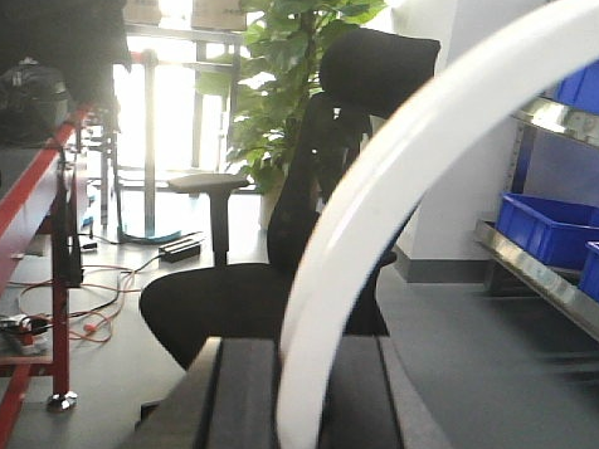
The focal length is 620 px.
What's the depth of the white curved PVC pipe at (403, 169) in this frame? I'd estimate 0.08 m.
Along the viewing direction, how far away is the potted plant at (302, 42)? 2.46 m or so.
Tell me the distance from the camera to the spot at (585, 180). Looks like 2.64 m.
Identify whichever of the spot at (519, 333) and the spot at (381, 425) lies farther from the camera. The spot at (519, 333) sits farther back.
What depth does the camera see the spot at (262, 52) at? The camera is 2.59 m from the spot at (262, 52).
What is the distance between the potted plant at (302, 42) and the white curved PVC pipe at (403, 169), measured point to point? They're about 2.49 m apart.
